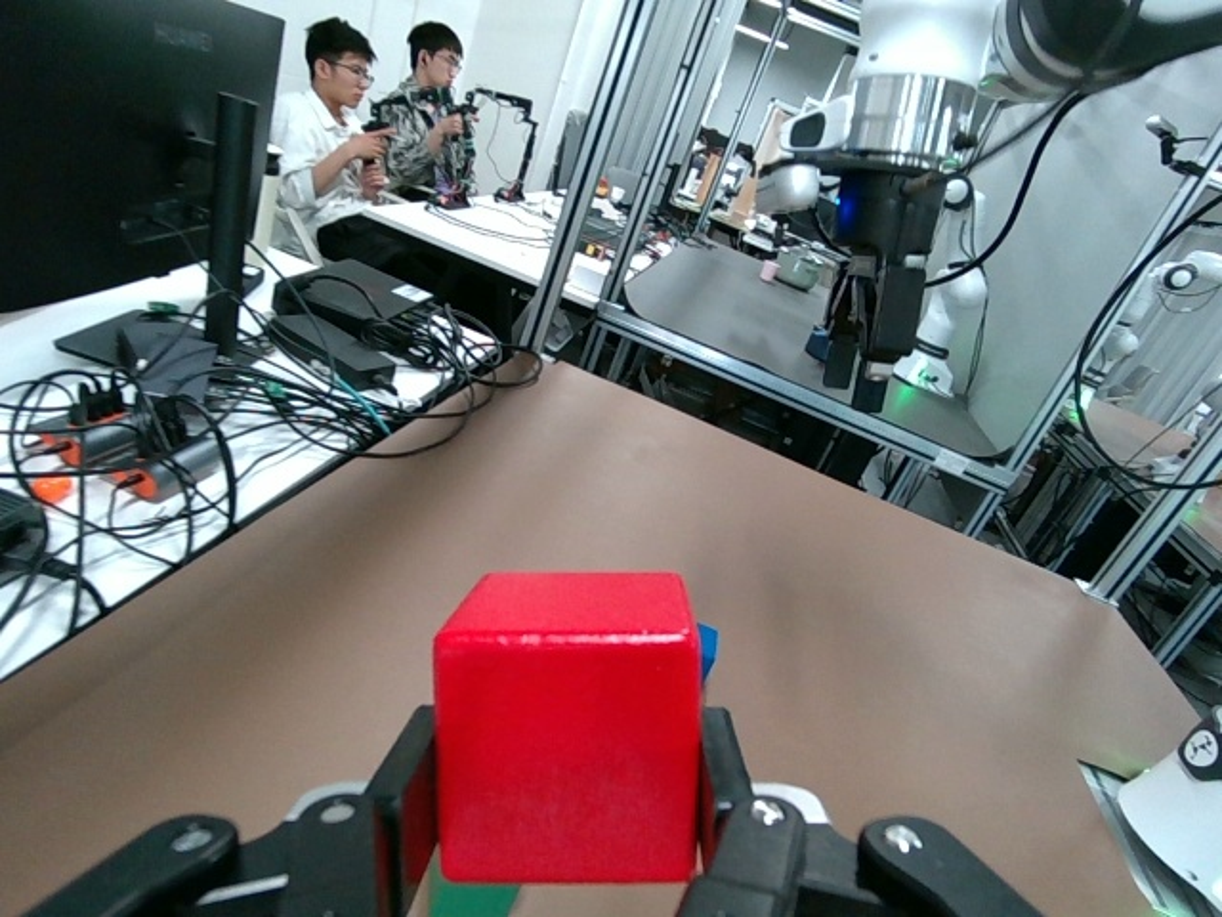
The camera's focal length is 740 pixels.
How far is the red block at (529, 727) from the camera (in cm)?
13.8
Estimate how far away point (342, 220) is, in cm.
225.8
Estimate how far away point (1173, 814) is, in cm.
77.3
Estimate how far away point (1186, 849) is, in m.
0.75
